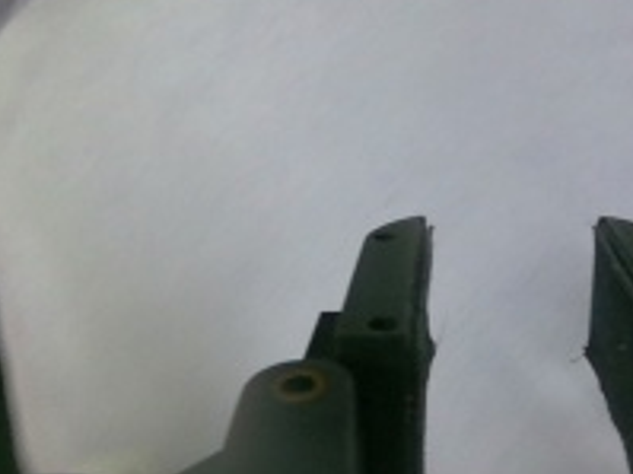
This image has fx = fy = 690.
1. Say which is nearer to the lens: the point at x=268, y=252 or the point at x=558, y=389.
The point at x=558, y=389.
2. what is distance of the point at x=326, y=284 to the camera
~216 mm.
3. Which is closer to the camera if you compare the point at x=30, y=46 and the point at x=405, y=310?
The point at x=405, y=310.
